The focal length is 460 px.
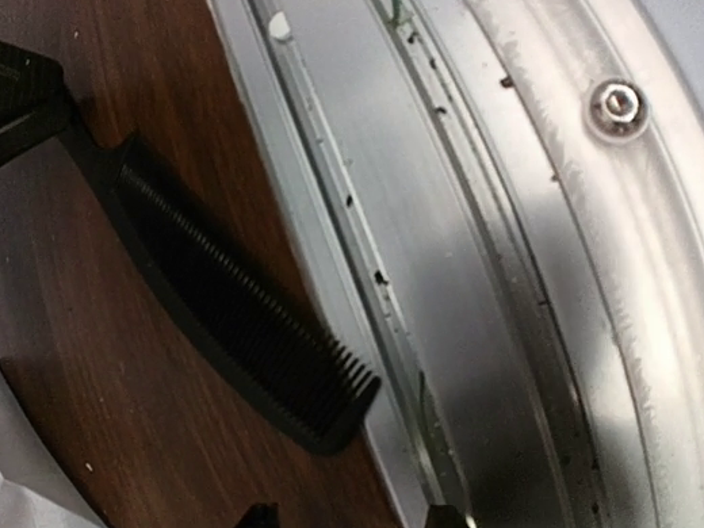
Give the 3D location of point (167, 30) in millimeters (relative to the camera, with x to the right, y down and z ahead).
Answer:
(-59, -76, 126)

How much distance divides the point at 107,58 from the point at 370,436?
0.159 m

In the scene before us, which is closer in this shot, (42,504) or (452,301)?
(452,301)

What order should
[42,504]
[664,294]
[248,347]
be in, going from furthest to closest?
[42,504] → [248,347] → [664,294]

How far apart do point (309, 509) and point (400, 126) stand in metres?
0.100

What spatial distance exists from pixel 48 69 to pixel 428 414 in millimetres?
162

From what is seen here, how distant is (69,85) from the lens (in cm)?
15.9

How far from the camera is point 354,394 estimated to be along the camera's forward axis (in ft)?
0.327

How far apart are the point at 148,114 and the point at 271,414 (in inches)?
3.94

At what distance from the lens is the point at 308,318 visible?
107 millimetres

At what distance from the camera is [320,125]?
10.1 centimetres

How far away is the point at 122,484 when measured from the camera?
160 millimetres

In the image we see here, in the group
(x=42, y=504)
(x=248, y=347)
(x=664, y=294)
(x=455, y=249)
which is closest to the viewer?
(x=664, y=294)

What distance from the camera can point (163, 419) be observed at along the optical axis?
139mm

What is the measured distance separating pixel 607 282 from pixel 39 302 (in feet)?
0.734

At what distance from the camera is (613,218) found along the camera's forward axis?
71mm

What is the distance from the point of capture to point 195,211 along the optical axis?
121 mm

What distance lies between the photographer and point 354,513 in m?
0.105

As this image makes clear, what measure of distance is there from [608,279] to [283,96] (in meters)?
0.083

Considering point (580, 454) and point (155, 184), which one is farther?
point (155, 184)

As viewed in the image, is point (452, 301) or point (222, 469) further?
point (222, 469)

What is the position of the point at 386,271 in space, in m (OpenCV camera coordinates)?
(0.007, 0.002, 0.096)

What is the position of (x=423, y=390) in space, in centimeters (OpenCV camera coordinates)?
(1.5, 2.7, 9.4)
